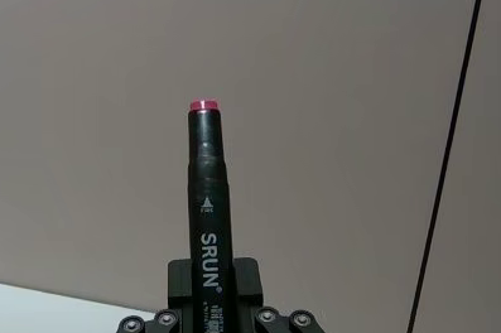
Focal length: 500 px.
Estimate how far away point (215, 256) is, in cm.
15.3
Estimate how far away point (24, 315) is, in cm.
49.6
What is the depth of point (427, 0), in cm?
37.2
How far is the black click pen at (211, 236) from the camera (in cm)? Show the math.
Actual size ≈ 1.3 cm
Edge pixels: (189, 238), (229, 236)
Size in the image = √((229 − 189)² + (238 − 236)²) = 40 px
Distance from the camera = focal length × actual size / size in the image = 500 × 1.3 / 40 = 16.2 cm
